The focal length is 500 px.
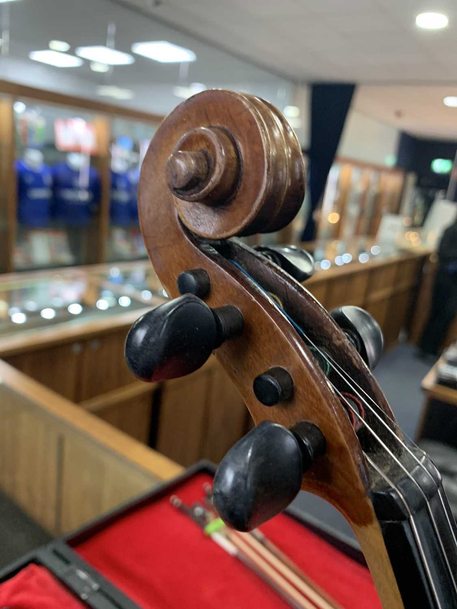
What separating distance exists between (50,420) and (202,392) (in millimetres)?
1307

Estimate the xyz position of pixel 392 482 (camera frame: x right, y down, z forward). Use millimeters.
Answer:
(168, 182, 514)

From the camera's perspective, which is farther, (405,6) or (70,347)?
(405,6)

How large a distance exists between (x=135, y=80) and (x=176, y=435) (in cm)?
293

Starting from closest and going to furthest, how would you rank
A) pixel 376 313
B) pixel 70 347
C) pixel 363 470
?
1. pixel 363 470
2. pixel 70 347
3. pixel 376 313

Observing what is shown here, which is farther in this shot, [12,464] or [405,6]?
[405,6]

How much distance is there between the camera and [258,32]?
3867 millimetres

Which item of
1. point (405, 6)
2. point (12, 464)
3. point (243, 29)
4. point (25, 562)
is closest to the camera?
point (25, 562)

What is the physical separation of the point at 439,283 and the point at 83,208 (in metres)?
3.89

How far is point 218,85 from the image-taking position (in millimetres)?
4820

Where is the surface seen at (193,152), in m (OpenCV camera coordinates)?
(-0.04, -0.16, 0.53)

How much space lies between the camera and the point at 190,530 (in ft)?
3.15

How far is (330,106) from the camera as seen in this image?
5613 mm

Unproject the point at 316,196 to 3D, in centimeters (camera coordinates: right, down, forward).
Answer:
(104, -128, 593)

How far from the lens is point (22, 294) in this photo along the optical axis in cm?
264

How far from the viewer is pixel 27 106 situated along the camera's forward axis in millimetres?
3441

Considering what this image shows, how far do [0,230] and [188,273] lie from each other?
330cm

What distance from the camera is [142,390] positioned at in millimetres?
2400

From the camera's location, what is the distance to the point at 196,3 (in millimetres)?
3344

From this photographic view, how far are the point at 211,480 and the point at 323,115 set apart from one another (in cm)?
534

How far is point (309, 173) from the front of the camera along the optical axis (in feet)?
19.5

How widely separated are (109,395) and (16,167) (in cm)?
205
